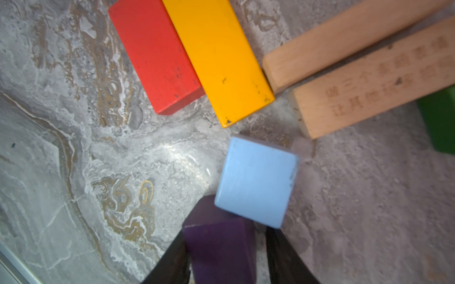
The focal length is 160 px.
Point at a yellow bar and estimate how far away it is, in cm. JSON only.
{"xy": [229, 73], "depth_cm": 7.9}
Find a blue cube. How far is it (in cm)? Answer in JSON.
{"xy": [259, 170], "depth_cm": 6.6}
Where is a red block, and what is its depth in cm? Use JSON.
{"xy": [143, 24], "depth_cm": 8.5}
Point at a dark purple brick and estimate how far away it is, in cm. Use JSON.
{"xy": [218, 234], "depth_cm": 7.0}
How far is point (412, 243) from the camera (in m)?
0.086
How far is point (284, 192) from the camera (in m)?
0.065
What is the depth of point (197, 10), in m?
0.080
